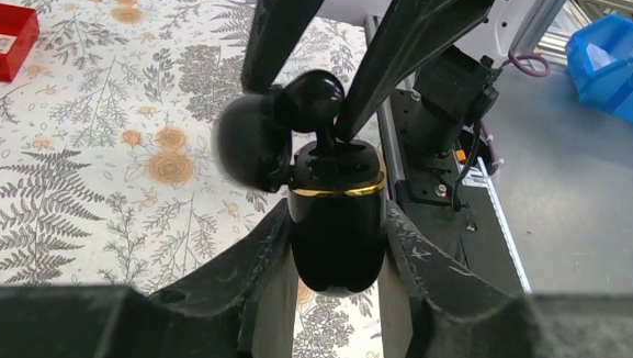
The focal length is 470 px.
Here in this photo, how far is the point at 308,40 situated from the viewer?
2.308 ft

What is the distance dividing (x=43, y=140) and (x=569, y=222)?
0.595 m

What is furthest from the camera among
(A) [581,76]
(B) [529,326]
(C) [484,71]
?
(A) [581,76]

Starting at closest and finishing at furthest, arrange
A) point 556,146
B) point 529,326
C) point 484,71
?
1. point 529,326
2. point 484,71
3. point 556,146

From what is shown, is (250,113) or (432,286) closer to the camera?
(432,286)

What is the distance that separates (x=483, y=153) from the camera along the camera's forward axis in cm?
61.7

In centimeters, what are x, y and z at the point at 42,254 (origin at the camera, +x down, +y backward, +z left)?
(6.0, -39.5, 22.0)

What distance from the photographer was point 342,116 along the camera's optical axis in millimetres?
125

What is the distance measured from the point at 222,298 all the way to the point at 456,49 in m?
0.463

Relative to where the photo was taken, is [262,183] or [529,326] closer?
[529,326]

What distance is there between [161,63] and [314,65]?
204 millimetres

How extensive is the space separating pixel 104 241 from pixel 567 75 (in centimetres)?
81.2

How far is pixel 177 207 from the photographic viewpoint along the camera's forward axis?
1.491ft

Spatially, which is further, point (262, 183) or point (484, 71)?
point (484, 71)

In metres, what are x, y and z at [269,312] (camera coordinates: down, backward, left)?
(0.025, -0.090, 0.009)

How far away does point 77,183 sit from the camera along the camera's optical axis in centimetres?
44.6

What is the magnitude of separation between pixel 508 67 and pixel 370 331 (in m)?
0.582

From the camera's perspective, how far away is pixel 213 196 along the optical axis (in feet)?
1.554

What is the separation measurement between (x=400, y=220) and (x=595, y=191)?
2.023 ft

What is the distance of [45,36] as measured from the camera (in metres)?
0.569

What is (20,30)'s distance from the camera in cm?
55.2

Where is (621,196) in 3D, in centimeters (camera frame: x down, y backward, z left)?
(2.4, -63.2, -42.6)

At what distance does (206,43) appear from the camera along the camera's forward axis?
0.637 m
